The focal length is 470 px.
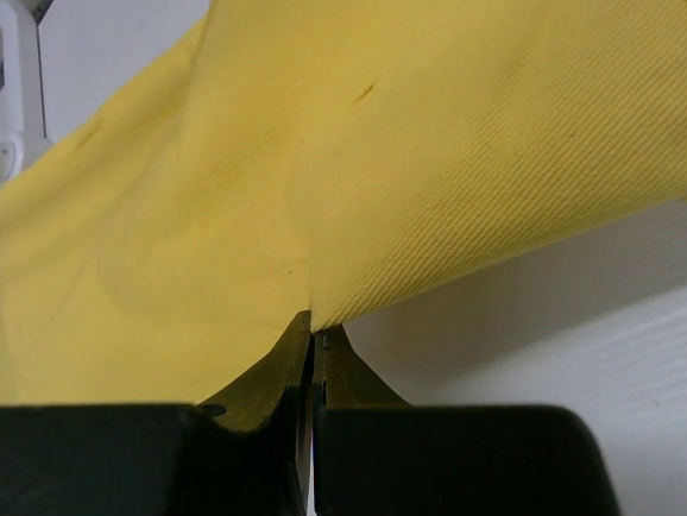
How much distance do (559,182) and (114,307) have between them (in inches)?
9.70

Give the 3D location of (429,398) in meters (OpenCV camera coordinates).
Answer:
(0.035, 0.057, 0.189)

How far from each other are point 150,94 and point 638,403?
29.3 cm

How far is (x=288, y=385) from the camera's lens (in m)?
0.087

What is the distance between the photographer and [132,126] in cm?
29.7

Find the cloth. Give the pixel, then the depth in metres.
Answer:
[309,150], 0.184 metres

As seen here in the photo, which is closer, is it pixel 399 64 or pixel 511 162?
pixel 511 162

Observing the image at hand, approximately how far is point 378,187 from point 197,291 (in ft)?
0.394

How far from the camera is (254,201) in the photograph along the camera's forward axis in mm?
206

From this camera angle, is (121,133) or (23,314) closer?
(121,133)

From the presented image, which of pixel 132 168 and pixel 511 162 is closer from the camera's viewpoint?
pixel 511 162

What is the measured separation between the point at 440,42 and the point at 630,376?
12.4 centimetres

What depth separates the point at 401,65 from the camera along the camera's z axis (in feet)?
0.534

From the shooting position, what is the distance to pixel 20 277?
358 millimetres

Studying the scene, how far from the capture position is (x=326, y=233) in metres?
0.151

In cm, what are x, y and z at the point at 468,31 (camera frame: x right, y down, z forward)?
(3.9, -7.1, 14.7)

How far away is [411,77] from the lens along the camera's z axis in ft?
0.514

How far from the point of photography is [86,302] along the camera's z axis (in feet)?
0.956
